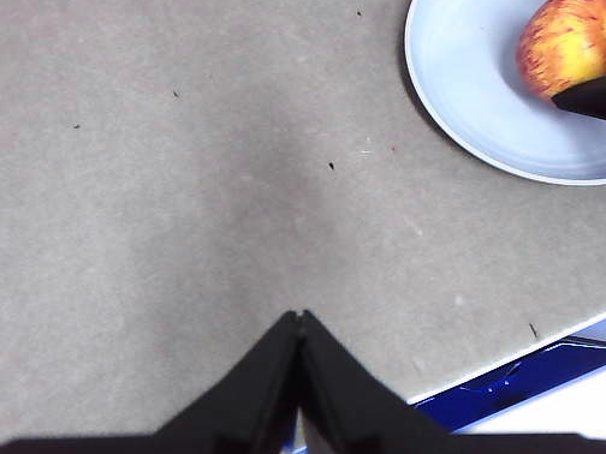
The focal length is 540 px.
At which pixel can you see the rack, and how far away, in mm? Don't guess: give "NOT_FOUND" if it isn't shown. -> NOT_FOUND
distance camera the plate near (469,63)
(in mm) No need to be exact. Don't guess: give "NOT_FOUND" if it isn't shown. -> 370
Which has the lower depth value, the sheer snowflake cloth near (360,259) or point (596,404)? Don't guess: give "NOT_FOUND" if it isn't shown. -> NOT_FOUND
From the camera, how far is point (308,431)? (in mm) No need to be exact. -> 109
camera to point (559,165) distance pls
(in mm) No need to be exact. -> 344
